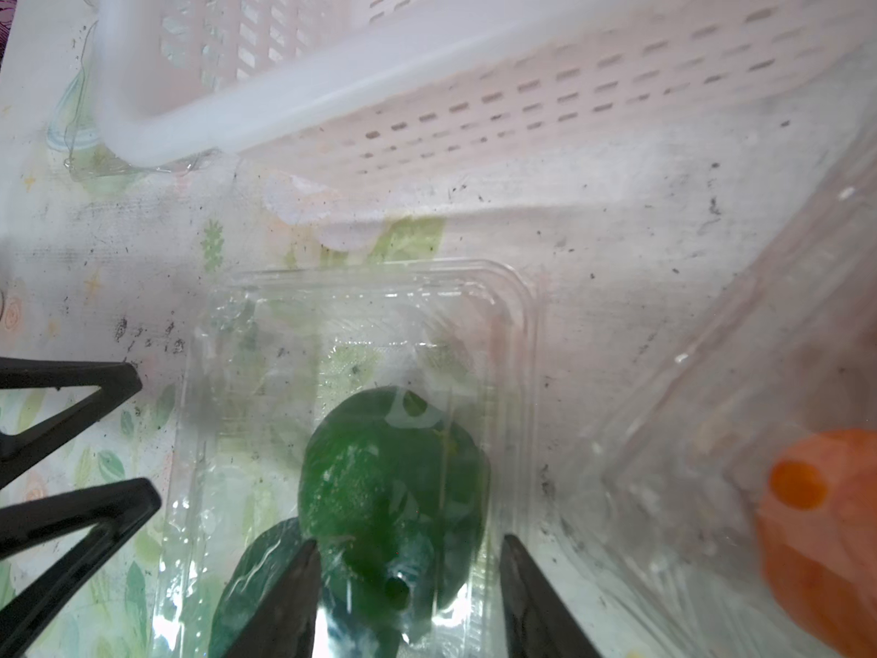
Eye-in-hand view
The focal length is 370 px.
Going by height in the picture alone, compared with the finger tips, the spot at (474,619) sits lower.
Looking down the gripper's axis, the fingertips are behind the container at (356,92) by 4.3 cm.
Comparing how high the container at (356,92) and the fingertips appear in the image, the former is higher.
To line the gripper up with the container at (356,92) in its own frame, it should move 1.3 cm left and 9.8 cm up.
